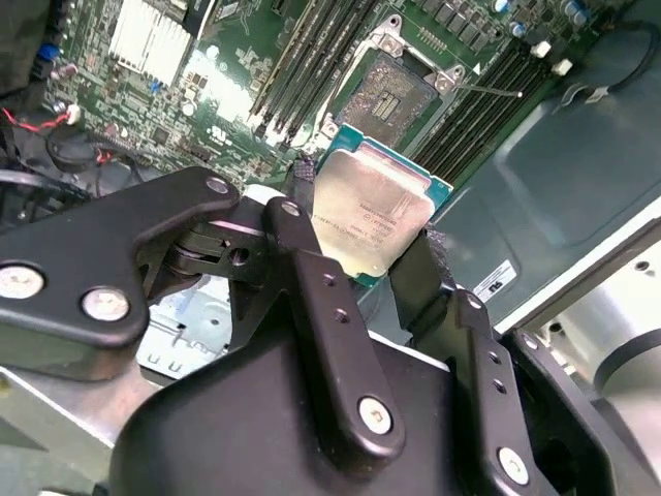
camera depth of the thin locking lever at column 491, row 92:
29 cm
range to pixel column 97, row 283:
6 cm
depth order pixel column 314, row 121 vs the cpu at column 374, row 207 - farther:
pixel column 314, row 121
